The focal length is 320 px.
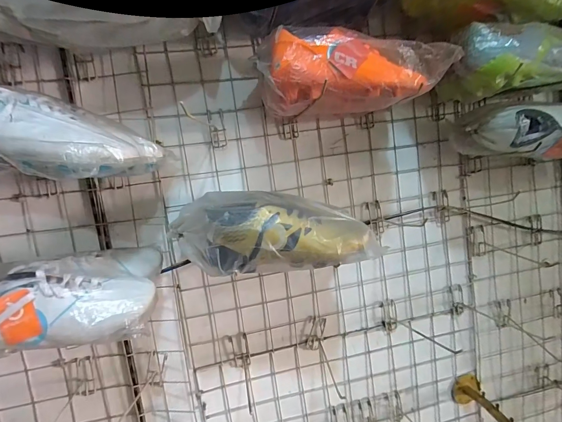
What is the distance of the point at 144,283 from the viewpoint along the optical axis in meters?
0.439

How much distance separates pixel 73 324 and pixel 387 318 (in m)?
0.555

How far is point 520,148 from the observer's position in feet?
1.694

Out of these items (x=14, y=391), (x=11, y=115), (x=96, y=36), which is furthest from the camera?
(x=14, y=391)

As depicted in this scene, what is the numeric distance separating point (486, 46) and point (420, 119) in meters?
0.179

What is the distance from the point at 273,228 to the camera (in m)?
0.433

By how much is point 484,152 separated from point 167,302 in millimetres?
623

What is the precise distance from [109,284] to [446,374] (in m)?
0.710

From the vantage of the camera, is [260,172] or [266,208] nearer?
[266,208]

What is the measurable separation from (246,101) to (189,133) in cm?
11.6

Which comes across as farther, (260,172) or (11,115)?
(260,172)

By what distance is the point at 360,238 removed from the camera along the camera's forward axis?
1.485 ft

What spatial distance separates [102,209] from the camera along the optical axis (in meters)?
0.548

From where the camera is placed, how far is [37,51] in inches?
20.00

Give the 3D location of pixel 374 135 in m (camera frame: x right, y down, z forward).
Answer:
(0.181, -0.147, 0.628)

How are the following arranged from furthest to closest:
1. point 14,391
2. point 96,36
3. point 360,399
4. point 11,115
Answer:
1. point 360,399
2. point 14,391
3. point 96,36
4. point 11,115

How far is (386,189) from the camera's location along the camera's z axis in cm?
64.5

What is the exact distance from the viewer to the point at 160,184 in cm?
56.2

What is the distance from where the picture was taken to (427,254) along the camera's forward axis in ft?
2.219

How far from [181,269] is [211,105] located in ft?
0.974

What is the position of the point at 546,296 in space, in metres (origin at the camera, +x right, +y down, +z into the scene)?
(0.608, 0.196, 0.741)

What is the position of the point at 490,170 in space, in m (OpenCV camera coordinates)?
(0.441, -0.084, 0.679)

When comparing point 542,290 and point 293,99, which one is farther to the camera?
point 542,290
